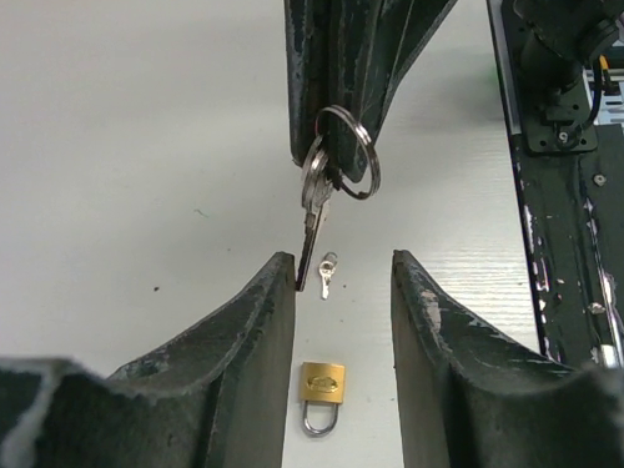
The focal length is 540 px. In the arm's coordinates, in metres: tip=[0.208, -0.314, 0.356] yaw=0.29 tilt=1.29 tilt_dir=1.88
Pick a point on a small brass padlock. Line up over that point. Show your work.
Small brass padlock: at (320, 375)
Spot straight below the gripper: (376, 373)
Gap right in the picture ~ -0.048 m
Gap up in the picture ~ -0.002 m
Picture right, in the arm's axes = (cos(yaw), sin(yaw)) = (cos(0.29), sin(0.29)) = (0.958, 0.286)
Picture up, in the arm's axes = (-sin(yaw), cos(yaw)) = (-0.286, 0.958)
Move = gap right * picture right + gap up * picture up = -0.048 * (0.958, 0.286) + (-0.002) * (-0.286, 0.958) = (-0.045, -0.016) m
Target = tip + move = (0.208, -0.314) + (-0.045, -0.016) = (0.163, -0.330) m
Length of the move = sqrt((-0.045)**2 + (-0.016)**2) = 0.048 m
Lined up before moving (within 0.02 m)? 0.048 >= 0.02, so no
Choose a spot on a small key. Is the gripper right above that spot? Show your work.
Small key: at (327, 265)
Spot straight below the gripper: (376, 373)
Gap right in the picture ~ -0.042 m
Gap up in the picture ~ 0.096 m
Picture right, in the arm's axes = (cos(yaw), sin(yaw)) = (cos(0.29), sin(0.29)) = (0.958, 0.286)
Picture up, in the arm's axes = (-sin(yaw), cos(yaw)) = (-0.286, 0.958)
Move = gap right * picture right + gap up * picture up = -0.042 * (0.958, 0.286) + 0.096 * (-0.286, 0.958) = (-0.068, 0.080) m
Target = tip + move = (0.208, -0.314) + (-0.068, 0.080) = (0.140, -0.234) m
Length of the move = sqrt((-0.068)**2 + 0.080**2) = 0.105 m
Lined up (within 0.02 m)? 0.105 >= 0.02, so no
